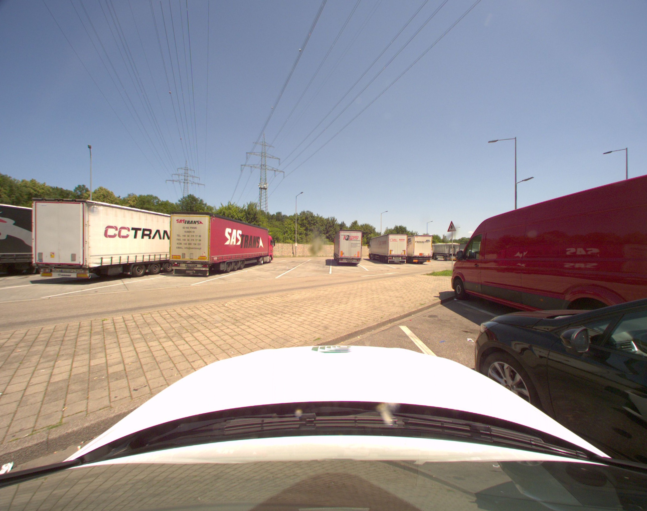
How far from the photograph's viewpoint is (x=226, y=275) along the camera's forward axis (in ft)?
53.9

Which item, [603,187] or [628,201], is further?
[603,187]

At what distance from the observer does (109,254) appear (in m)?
12.6

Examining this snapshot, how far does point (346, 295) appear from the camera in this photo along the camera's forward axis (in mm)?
8245

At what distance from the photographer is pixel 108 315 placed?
5.93 meters

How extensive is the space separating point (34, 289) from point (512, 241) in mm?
17793

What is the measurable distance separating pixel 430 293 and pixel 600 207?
5539 millimetres

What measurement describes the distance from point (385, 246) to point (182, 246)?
25.0m

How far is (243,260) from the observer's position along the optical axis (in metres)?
21.1

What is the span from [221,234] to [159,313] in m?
11.9

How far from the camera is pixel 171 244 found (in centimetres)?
1513

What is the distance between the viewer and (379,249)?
3752 centimetres

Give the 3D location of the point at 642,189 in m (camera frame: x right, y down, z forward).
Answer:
(4.05, -0.82, 3.12)

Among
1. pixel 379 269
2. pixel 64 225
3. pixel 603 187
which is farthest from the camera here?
pixel 379 269

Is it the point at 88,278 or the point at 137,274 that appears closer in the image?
the point at 88,278

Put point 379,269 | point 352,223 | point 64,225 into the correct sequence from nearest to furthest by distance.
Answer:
point 64,225
point 379,269
point 352,223

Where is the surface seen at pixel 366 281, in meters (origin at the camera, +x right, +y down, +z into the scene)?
(2.08, 1.45, 13.24)

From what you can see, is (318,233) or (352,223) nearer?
(318,233)

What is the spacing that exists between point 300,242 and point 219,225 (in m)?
35.7

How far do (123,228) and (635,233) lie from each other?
1846 cm

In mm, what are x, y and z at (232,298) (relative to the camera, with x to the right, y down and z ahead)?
(-3230, 1473, 8209)

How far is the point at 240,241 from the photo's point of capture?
19.8 metres

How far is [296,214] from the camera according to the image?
56.8 m
